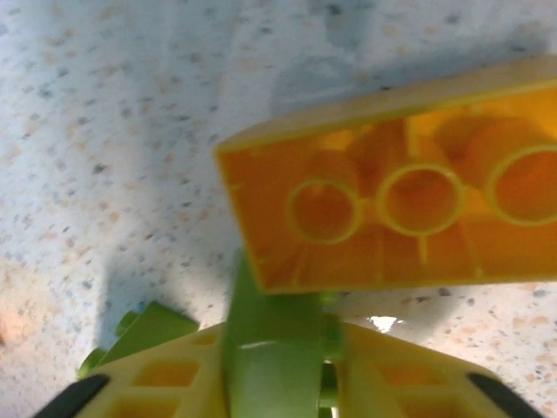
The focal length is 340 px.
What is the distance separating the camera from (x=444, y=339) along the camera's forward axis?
9.1cm

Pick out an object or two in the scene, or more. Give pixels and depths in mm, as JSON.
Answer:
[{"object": "orange brick", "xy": [392, 218], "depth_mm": 57}, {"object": "green brick", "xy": [270, 366], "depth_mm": 66}]

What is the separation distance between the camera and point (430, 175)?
0.202 feet

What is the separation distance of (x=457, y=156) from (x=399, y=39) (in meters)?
0.024

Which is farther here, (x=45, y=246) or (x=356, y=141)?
(x=45, y=246)

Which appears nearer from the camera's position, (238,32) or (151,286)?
(238,32)

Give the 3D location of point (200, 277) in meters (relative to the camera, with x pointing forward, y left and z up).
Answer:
(0.105, 0.024, -0.020)

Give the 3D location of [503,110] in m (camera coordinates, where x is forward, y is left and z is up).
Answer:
(0.059, -0.039, 0.018)

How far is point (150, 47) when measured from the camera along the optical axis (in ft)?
0.249

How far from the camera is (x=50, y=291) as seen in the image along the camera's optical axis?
0.426 ft

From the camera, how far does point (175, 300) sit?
113mm

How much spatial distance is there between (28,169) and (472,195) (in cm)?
12.0

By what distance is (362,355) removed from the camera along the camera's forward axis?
0.230 ft

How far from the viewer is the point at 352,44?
0.214ft

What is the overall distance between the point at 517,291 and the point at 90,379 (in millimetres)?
93

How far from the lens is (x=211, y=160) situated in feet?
0.279

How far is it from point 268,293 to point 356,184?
0.090ft

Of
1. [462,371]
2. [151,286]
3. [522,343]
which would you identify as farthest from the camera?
[151,286]
